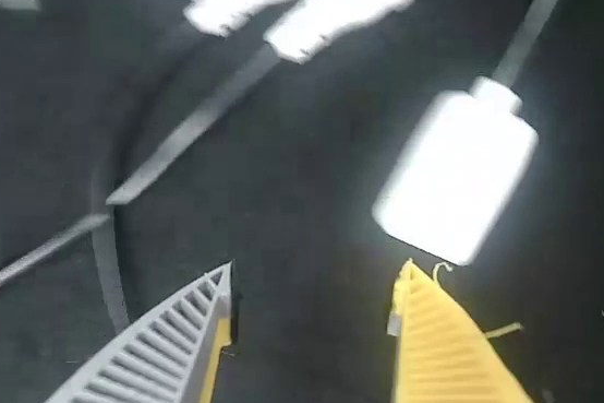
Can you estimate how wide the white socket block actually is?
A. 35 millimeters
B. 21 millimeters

A

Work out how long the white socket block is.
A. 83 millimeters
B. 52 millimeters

B

